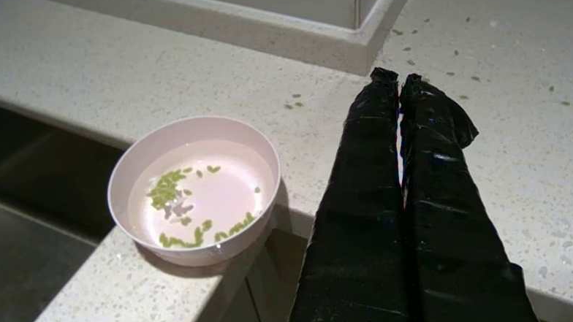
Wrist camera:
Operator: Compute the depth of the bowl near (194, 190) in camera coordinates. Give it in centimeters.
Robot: 39 cm.
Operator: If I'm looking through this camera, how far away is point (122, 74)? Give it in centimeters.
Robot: 52 cm.
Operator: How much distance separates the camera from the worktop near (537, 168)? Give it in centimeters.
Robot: 39 cm.
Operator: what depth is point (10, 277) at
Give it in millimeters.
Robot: 607 mm.
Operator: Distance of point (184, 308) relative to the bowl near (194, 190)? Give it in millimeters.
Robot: 90 mm.
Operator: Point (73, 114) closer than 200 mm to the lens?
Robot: No.
